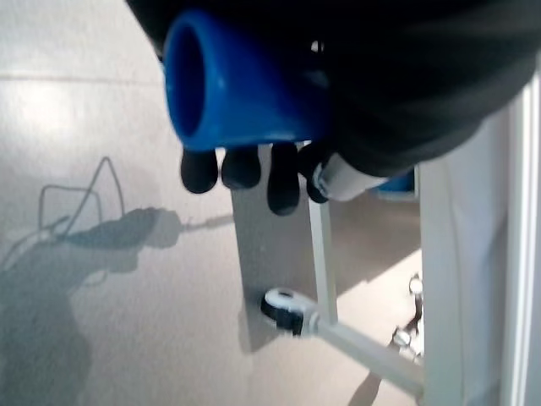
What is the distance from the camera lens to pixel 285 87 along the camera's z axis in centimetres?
7.7

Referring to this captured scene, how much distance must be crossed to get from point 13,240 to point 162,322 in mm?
269

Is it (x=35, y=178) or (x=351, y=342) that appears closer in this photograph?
(x=35, y=178)

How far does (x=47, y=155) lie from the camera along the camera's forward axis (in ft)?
1.335

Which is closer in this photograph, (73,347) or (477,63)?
(477,63)

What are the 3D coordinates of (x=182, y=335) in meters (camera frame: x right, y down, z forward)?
(-0.189, 0.236, 0.535)

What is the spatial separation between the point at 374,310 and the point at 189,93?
1.043 m

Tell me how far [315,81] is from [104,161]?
477 millimetres

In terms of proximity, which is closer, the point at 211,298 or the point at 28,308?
the point at 28,308

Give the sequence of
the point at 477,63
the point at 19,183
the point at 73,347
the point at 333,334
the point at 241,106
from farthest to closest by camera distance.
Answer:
the point at 333,334
the point at 73,347
the point at 19,183
the point at 241,106
the point at 477,63

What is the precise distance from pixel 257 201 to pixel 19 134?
16.49 inches

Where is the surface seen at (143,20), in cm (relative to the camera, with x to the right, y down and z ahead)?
(-3.7, -5.5, 7.3)

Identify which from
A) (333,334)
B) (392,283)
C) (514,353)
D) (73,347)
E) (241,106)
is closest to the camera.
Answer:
(241,106)

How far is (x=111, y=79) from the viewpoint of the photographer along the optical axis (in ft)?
1.477

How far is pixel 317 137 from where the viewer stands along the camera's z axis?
3.79 inches

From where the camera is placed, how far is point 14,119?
15.10 inches

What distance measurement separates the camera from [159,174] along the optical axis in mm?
500

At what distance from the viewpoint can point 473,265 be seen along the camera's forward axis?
21.6cm

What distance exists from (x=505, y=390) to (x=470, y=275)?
0.095 m

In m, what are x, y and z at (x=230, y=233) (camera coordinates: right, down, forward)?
(-0.102, 0.032, 0.587)

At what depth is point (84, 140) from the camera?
0.433 metres

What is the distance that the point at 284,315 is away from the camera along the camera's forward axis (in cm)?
57.0

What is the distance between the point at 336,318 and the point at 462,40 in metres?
0.585
